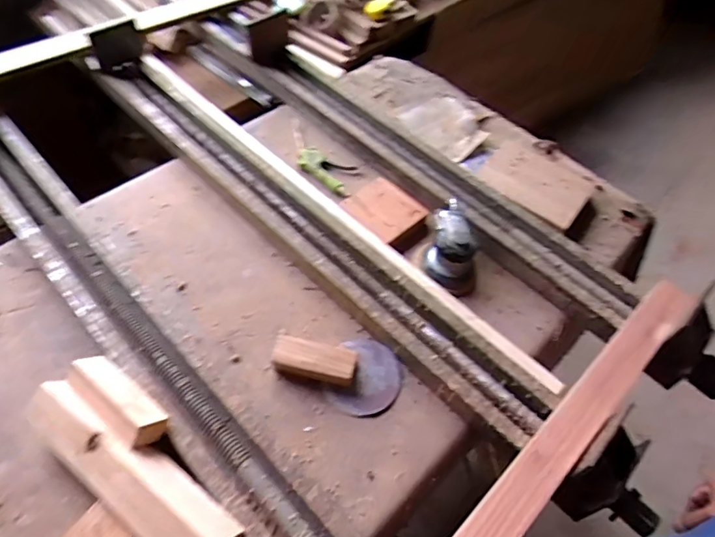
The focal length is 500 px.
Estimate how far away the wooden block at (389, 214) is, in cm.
93.0
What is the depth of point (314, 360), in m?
0.720
